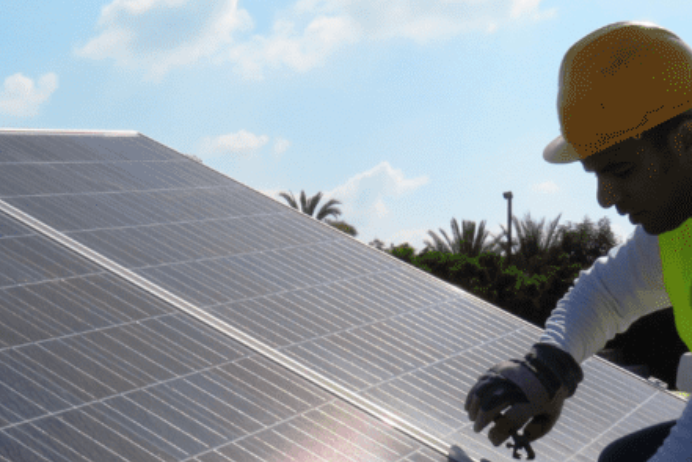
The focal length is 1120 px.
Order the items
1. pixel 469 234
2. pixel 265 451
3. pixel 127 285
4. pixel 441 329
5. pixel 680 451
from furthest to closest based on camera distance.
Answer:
pixel 469 234
pixel 441 329
pixel 127 285
pixel 265 451
pixel 680 451

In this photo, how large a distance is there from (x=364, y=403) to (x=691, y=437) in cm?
200

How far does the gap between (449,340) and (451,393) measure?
44.7 inches

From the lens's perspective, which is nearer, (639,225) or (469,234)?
(639,225)

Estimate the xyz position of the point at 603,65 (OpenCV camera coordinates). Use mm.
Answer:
(834, -541, 3724)

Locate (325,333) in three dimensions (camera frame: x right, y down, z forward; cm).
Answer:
(-12, 59, 646)

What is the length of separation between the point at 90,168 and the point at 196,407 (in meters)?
4.37

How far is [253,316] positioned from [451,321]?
1.84m

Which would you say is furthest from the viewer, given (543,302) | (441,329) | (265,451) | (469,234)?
(469,234)

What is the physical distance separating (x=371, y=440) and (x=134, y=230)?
2.94 metres

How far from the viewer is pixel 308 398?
17.2ft

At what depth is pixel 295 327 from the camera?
6.39m

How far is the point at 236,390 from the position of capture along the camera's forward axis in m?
5.08

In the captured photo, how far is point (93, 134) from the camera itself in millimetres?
10000

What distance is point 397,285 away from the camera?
27.0 ft

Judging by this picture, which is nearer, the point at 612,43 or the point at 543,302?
the point at 612,43

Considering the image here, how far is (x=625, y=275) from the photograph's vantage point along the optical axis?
4991 mm

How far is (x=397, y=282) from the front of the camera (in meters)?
8.33

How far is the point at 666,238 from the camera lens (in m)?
4.20

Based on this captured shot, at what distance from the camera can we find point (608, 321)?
5080 mm

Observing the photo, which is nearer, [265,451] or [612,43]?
[612,43]

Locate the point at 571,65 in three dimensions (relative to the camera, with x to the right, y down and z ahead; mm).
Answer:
(750, -554, 3807)

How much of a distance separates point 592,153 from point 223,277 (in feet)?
11.6
